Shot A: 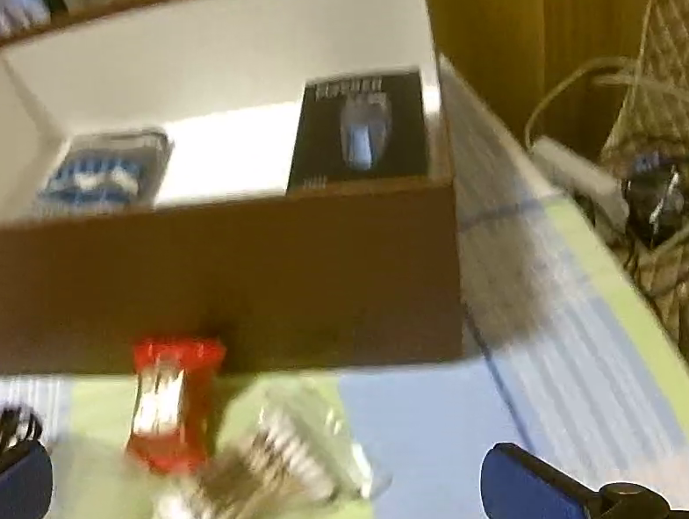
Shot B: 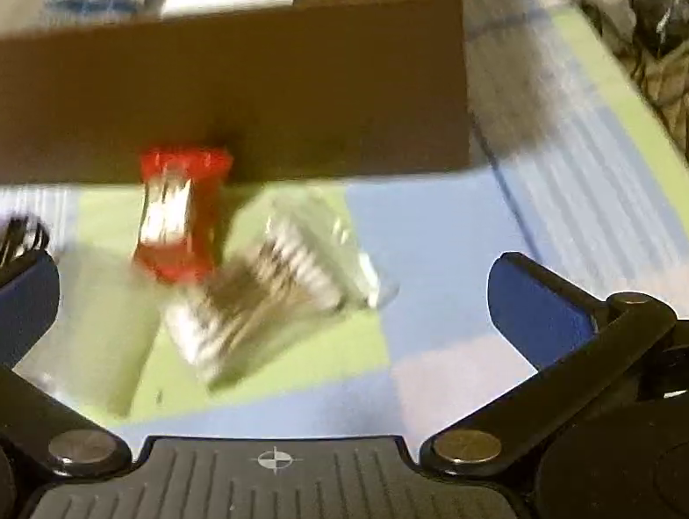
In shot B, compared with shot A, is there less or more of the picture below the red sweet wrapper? more
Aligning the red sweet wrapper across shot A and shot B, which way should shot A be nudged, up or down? up
